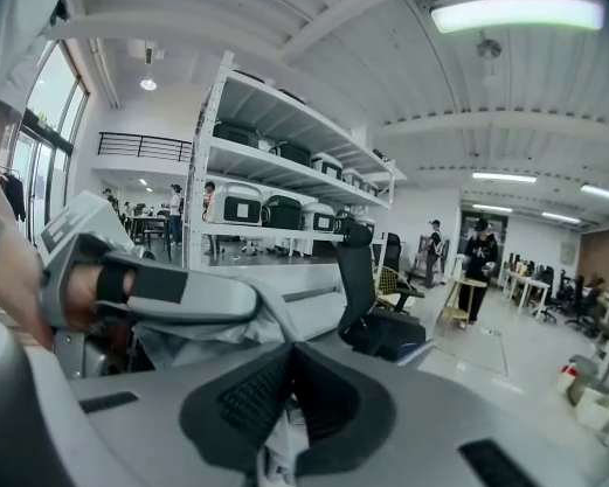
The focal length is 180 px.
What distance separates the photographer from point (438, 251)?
12.336ft

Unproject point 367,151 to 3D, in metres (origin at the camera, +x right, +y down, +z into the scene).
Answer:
(0.609, -0.890, 1.557)

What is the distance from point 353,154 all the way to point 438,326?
2.44m

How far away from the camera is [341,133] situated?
129.5cm

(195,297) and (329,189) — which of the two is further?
(329,189)

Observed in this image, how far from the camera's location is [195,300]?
0.285 feet

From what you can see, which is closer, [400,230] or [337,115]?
[337,115]

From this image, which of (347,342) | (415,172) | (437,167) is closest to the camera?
(347,342)

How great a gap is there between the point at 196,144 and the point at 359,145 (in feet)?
4.35

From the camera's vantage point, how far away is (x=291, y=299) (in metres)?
2.03

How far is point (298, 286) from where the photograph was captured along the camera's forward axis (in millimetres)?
1288

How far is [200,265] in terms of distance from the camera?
2.501 feet

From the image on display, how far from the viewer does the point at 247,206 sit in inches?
41.03

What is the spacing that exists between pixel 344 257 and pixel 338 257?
0.04 meters

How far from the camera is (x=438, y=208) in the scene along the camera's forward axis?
4409 millimetres

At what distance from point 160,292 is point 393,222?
606.0 centimetres

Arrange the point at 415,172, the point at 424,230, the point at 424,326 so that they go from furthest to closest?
1. the point at 424,230
2. the point at 415,172
3. the point at 424,326

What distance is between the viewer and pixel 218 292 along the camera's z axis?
3.72 inches

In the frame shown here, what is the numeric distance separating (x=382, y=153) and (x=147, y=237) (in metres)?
5.85

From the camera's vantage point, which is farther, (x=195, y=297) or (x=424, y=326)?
(x=424, y=326)

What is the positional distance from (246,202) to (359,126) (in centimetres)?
228.0

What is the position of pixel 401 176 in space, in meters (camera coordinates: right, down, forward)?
(2.419, -1.672, 3.995)

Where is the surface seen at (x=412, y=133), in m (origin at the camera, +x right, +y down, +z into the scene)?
(1.665, -1.706, 2.276)
